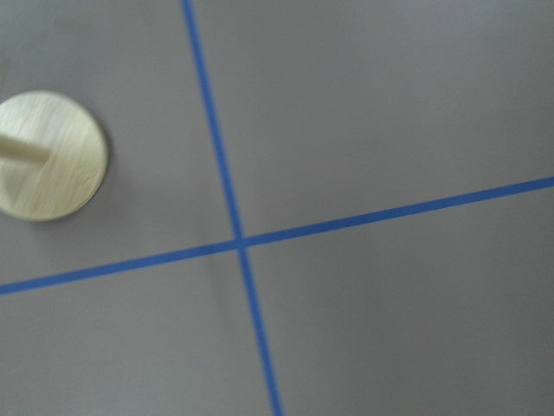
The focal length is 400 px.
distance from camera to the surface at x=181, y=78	41 cm.
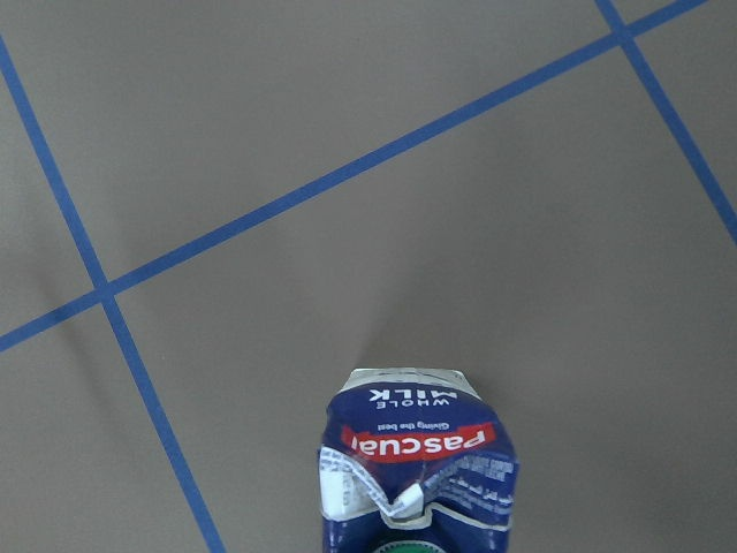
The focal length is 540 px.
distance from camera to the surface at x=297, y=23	38 cm.
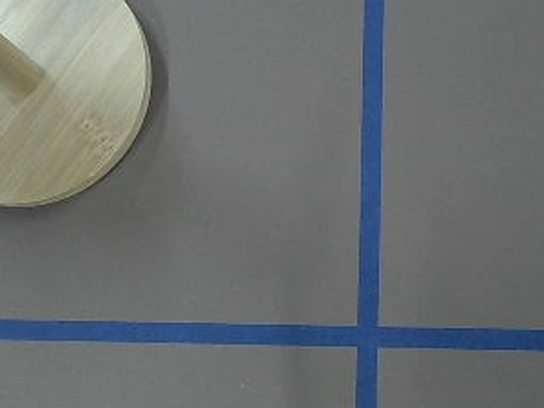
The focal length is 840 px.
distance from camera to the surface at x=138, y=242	42 cm.
